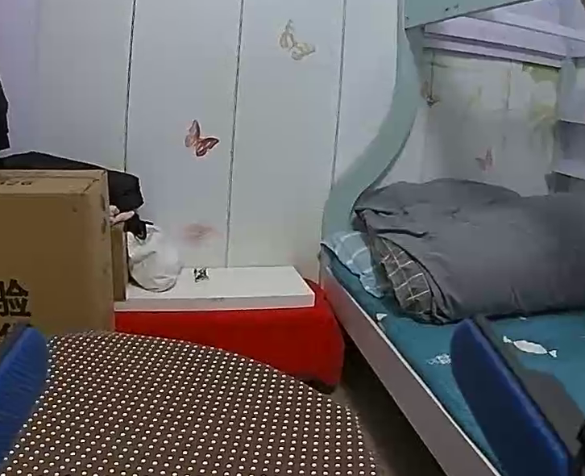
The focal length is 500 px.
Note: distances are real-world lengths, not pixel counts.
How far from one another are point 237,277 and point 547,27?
1.503 m

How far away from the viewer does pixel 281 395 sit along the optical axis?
0.591 m

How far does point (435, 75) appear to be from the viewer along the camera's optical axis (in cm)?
192.4

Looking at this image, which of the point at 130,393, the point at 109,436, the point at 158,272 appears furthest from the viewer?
the point at 158,272

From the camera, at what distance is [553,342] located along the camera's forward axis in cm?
130.5

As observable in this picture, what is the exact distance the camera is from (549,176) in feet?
7.148

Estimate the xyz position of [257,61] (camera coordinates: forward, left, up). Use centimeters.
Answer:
(177.3, 12.6, 65.7)

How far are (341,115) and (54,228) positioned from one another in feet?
3.954

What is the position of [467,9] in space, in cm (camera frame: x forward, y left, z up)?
(135.6, -56.1, 68.9)

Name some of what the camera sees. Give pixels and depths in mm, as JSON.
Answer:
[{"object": "white wardrobe", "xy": [195, 62], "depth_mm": 1723}]

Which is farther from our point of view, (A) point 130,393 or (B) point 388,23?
(B) point 388,23

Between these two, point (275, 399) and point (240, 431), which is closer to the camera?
point (240, 431)

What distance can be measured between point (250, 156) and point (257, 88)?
0.263 metres

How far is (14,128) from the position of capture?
156.1cm

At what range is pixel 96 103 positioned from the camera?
1676mm

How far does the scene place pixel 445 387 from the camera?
111.0 centimetres

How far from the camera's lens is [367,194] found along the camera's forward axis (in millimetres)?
1956

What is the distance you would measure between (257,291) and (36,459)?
1.322 metres
